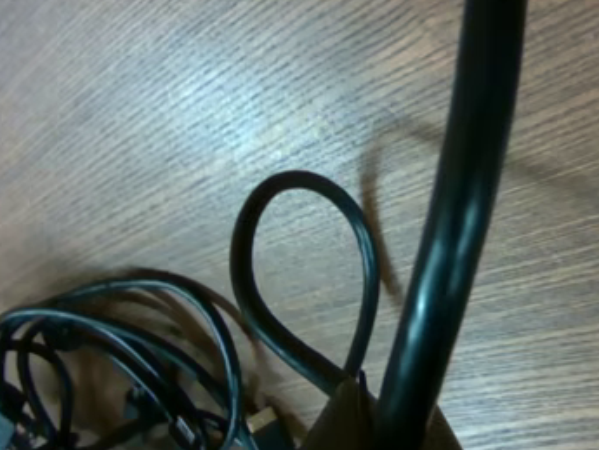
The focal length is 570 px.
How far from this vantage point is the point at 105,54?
230mm

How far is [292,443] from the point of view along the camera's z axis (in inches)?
9.86

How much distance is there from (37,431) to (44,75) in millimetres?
183

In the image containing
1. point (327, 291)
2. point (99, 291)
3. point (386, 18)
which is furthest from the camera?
point (99, 291)

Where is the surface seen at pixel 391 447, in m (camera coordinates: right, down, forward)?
(0.012, 0.028, 0.070)

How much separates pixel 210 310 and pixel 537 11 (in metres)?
0.17

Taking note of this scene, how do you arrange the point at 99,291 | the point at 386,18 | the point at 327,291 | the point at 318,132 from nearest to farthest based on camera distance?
1. the point at 386,18
2. the point at 318,132
3. the point at 327,291
4. the point at 99,291

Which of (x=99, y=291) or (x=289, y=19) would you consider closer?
(x=289, y=19)

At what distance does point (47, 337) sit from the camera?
296mm

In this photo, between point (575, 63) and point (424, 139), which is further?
point (424, 139)

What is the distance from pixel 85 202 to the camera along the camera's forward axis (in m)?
0.27

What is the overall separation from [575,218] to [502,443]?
0.09 meters

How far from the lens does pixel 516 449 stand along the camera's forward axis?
192 mm

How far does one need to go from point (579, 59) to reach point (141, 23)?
0.15 metres

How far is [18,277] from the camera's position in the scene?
31.9 centimetres

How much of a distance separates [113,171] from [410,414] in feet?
0.69

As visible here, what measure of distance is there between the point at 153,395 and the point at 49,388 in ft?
0.34

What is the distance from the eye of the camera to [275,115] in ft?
0.65

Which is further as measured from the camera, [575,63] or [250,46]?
[250,46]

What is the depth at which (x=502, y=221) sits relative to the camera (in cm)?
16.6

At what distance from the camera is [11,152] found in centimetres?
28.5

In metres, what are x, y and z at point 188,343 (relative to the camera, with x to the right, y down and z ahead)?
(-0.048, 0.053, 0.266)

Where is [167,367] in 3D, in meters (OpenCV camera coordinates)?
(-0.058, 0.064, 0.268)
